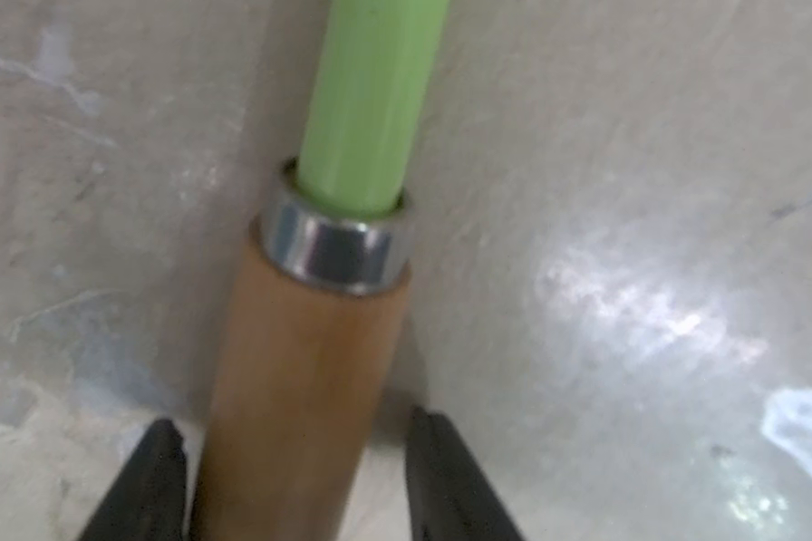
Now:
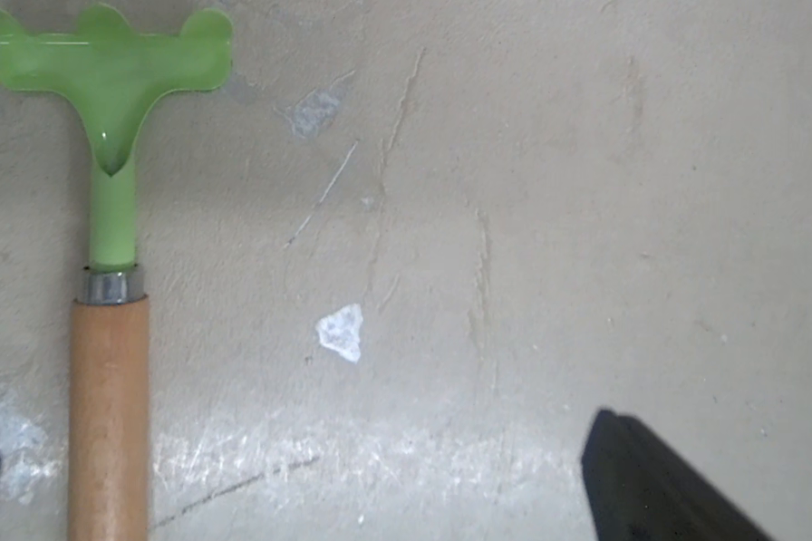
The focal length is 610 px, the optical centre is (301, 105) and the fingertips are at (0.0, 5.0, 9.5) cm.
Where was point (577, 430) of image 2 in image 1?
out of view
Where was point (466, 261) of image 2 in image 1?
out of view
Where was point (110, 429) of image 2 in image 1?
[278, 529]
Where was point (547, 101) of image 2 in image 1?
out of view
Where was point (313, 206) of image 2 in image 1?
out of view
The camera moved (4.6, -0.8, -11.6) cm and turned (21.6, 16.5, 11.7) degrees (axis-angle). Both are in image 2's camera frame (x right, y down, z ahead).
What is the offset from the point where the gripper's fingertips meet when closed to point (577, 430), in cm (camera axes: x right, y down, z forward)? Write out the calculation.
Match in image 1: out of view, so can't triangulate
Depth by eye ≈ 21.3 cm
Right of the camera ≈ 9.7 cm
Down from the camera ≈ 10.7 cm
From the fingertips = (right, down, depth) − fingertips = (9.7, 10.7, 21.3) − (0.0, 5.0, 9.5) = (9.7, 5.7, 11.8) cm
Between the fingers? no
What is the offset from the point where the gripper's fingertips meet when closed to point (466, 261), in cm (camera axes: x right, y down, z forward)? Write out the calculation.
Match in image 1: out of view, so can't triangulate
Depth by eye ≈ 21.0 cm
Right of the camera ≈ 5.7 cm
Down from the camera ≈ 5.0 cm
From the fingertips = (right, down, depth) − fingertips = (5.7, 5.0, 21.0) − (0.0, 5.0, 9.5) = (5.7, 0.0, 11.5) cm
Between the fingers? no
